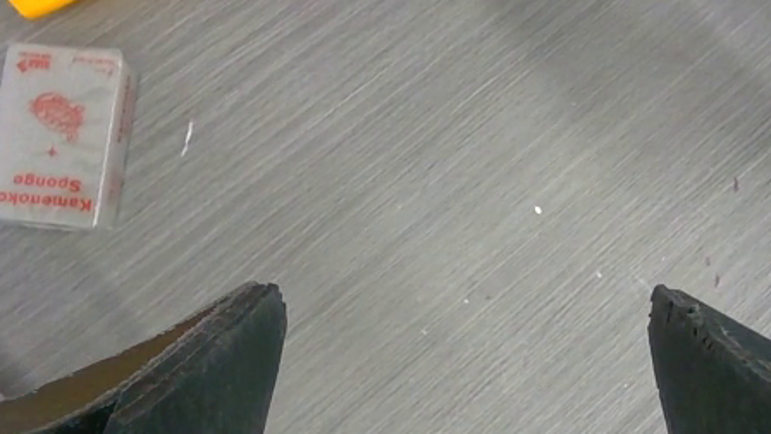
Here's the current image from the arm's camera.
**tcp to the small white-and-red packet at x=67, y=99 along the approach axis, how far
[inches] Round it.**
Approx. 9 inches.

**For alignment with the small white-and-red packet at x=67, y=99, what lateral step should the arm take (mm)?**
Best guess: 249 millimetres left.

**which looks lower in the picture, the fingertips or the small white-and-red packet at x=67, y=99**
In the picture, the fingertips appear lower than the small white-and-red packet at x=67, y=99.

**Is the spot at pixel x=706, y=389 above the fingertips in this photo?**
No.

